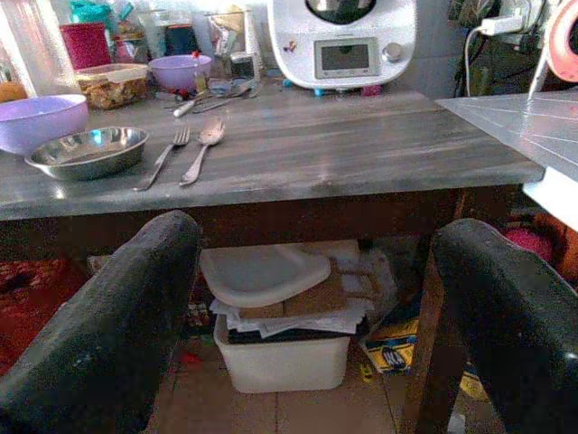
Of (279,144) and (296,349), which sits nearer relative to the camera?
(279,144)

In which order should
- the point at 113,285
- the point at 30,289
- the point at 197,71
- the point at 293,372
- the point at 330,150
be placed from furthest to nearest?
the point at 293,372, the point at 197,71, the point at 30,289, the point at 330,150, the point at 113,285

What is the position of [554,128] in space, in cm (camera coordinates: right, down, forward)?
(34.6, -10.7, 47.2)

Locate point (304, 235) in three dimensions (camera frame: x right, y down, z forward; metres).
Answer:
(0.019, 0.028, 0.420)

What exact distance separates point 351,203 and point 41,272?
2.074 ft

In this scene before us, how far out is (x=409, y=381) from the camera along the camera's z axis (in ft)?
2.162

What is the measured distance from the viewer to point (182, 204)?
38.0 centimetres

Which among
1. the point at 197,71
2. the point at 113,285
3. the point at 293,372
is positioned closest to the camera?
the point at 113,285

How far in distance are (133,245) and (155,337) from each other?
20 mm

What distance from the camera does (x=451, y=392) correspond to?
1.979 ft

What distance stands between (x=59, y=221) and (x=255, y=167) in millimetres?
219

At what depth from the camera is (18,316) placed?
24.10 inches

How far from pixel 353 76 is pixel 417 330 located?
1.530 feet

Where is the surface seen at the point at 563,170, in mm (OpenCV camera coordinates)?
(271, -40, 357)

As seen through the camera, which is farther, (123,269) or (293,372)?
(293,372)

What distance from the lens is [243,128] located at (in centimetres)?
55.6

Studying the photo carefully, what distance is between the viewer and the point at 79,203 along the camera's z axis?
0.381 meters

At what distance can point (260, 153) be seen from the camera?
18.05 inches

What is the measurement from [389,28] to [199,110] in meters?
0.396

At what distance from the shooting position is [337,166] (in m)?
0.405

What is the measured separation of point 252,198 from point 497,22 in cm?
63.4

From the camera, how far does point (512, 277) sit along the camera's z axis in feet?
0.232

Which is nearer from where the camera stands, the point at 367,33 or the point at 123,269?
the point at 123,269
